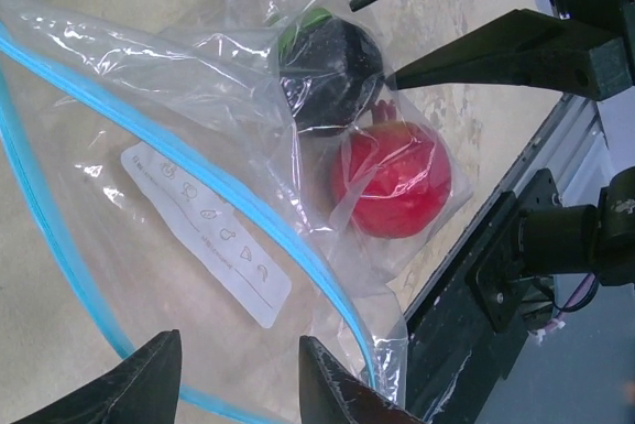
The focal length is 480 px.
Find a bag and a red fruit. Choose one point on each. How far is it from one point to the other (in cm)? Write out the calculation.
Bag: at (264, 150), depth ≈ 21.2 cm
Red fruit: at (391, 159), depth ≈ 27.8 cm
Offset across the image ≈ 7.5 cm
Depth offset = 27.8 - 21.2 = 6.6 cm
Straight-line distance = √(offset across the image² + depth offset²) = √(7.5² + 6.6²) = 10.0 cm
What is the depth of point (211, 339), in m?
0.26
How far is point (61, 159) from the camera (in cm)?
21.7
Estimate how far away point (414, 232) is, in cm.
30.2
